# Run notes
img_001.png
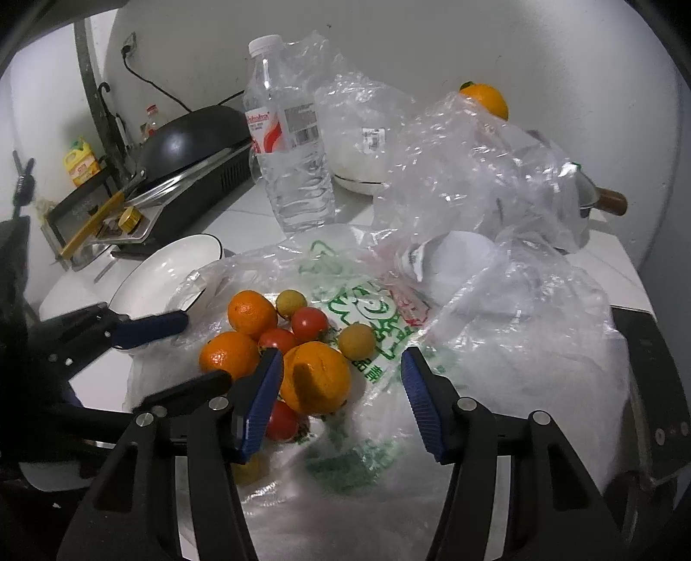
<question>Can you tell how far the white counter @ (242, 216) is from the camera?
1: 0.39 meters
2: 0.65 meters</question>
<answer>1</answer>
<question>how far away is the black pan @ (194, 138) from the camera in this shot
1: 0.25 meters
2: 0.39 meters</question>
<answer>2</answer>
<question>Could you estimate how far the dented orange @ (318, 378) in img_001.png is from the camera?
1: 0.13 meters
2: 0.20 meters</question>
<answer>1</answer>
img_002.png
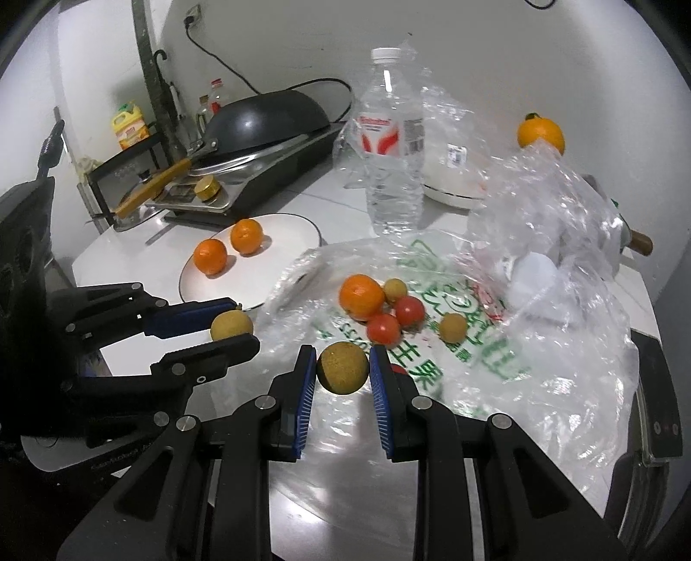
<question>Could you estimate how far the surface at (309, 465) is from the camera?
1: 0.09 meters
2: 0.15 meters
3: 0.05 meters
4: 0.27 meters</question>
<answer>2</answer>
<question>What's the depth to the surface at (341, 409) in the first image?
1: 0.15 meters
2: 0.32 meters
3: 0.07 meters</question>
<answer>1</answer>
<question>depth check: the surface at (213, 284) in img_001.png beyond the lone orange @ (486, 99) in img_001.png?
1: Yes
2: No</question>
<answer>2</answer>
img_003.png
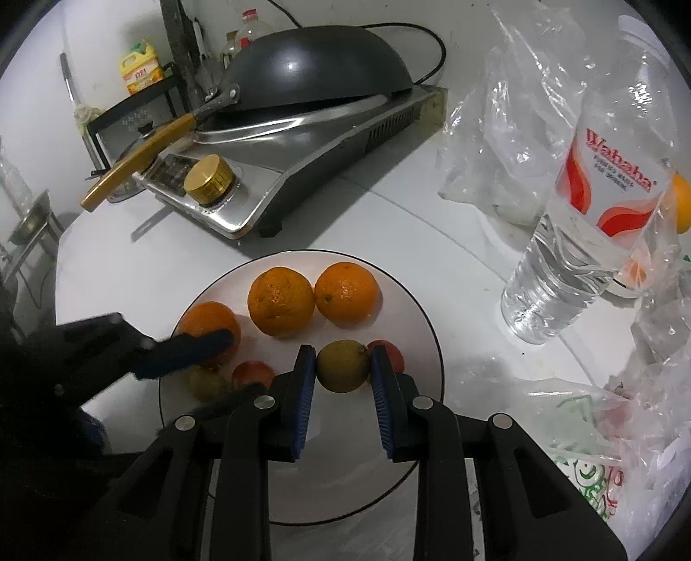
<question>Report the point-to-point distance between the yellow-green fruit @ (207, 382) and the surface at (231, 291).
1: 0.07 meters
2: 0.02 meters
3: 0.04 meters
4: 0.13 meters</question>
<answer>1</answer>
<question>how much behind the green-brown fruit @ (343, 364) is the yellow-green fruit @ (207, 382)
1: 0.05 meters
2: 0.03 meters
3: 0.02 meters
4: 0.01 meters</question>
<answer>2</answer>
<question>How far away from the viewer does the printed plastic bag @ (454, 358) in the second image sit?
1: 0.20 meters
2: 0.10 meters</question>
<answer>1</answer>
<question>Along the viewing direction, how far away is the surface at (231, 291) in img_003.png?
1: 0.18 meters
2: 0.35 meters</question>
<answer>1</answer>
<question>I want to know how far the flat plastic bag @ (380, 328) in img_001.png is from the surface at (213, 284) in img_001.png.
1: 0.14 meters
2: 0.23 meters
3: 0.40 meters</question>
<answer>1</answer>
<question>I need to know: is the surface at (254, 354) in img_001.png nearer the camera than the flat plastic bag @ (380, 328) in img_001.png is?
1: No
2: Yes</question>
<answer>2</answer>
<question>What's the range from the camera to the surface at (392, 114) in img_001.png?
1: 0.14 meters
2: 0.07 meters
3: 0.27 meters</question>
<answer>3</answer>
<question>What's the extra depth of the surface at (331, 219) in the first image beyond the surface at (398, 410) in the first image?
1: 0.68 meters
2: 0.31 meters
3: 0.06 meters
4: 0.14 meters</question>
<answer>4</answer>
